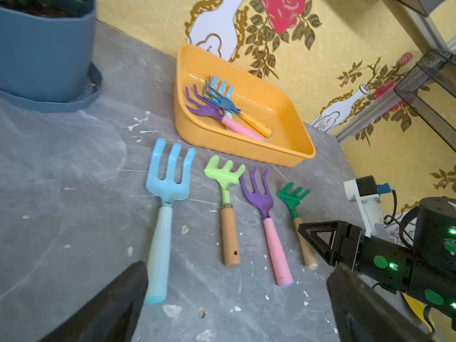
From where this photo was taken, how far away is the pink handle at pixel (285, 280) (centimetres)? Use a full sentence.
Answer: The pink handle at pixel (285, 280) lies at roughly 29.4 centimetres from the camera.
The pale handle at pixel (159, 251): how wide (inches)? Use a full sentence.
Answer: The breadth of the pale handle at pixel (159, 251) is about 0.9 inches.
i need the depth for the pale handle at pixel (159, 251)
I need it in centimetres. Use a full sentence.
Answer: The distance from the camera to the pale handle at pixel (159, 251) is 22.6 centimetres.
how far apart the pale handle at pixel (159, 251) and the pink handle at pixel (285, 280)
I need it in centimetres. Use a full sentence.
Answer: As the crow flies, the pale handle at pixel (159, 251) to the pink handle at pixel (285, 280) is 19.3 centimetres.
